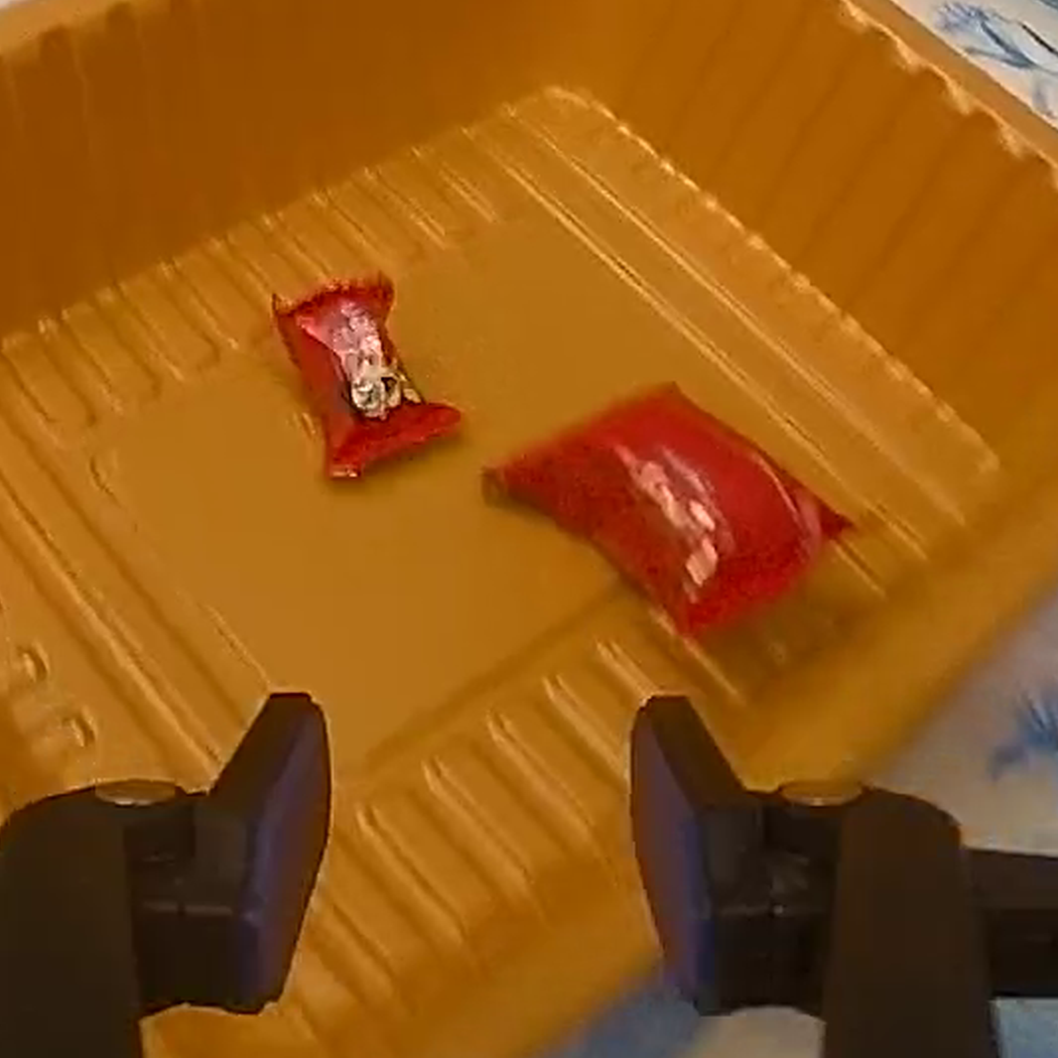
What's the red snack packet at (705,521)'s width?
About 34 millimeters.
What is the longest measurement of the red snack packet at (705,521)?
About 53 millimeters.
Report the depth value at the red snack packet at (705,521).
About 273 millimeters.
